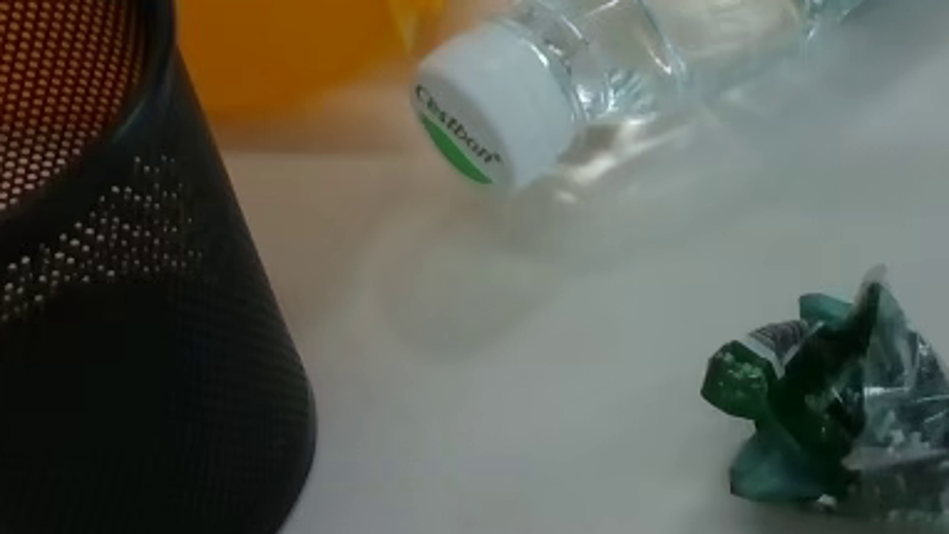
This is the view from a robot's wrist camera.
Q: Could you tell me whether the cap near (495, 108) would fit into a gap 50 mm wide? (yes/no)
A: yes
